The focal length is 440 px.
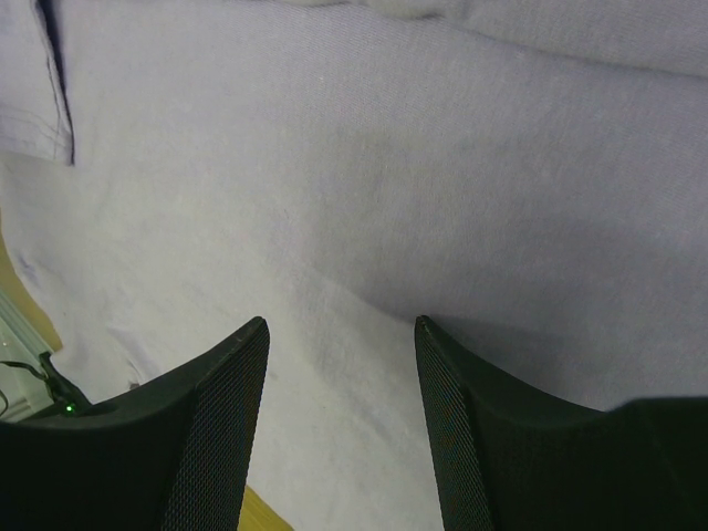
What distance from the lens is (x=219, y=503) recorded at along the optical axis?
0.318ft

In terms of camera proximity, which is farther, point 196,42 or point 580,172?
point 196,42

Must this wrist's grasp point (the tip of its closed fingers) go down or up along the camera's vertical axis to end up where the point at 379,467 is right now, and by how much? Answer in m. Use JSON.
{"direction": "down", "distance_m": 0.069}

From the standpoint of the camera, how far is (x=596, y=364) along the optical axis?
4.61 inches

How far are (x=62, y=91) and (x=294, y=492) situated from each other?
0.892 ft

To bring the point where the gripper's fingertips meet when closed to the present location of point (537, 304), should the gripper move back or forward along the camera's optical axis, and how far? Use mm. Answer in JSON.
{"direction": "back", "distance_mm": 27}

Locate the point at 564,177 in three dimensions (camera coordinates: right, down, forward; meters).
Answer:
(0.051, -0.022, 0.106)

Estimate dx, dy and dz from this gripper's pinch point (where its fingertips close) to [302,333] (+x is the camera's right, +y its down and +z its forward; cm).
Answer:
(-1.8, 0.9, 4.4)

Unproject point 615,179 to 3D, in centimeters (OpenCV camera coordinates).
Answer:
(6.0, -2.0, 9.9)

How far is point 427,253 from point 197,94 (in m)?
0.119

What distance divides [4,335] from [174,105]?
669 mm

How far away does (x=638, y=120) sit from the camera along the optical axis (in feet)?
0.304

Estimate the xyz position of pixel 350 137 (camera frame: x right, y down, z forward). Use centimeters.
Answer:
(-0.2, -4.2, 14.0)

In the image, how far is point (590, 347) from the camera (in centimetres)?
11.7

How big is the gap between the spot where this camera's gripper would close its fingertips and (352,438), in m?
0.076

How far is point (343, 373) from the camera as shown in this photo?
0.185 meters

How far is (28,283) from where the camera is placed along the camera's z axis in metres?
0.440

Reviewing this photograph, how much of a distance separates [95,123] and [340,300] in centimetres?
18.4

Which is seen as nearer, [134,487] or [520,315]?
[134,487]

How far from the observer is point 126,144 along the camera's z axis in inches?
9.01

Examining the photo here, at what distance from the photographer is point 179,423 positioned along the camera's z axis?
3.02 inches

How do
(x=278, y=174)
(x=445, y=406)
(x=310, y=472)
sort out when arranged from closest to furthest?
1. (x=445, y=406)
2. (x=278, y=174)
3. (x=310, y=472)

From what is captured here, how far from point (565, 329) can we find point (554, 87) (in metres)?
0.063

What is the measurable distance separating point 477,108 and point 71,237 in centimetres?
33.0

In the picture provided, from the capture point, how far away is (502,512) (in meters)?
0.066

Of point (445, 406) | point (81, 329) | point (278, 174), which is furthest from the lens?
point (81, 329)

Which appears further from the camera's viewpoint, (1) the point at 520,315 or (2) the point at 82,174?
(2) the point at 82,174
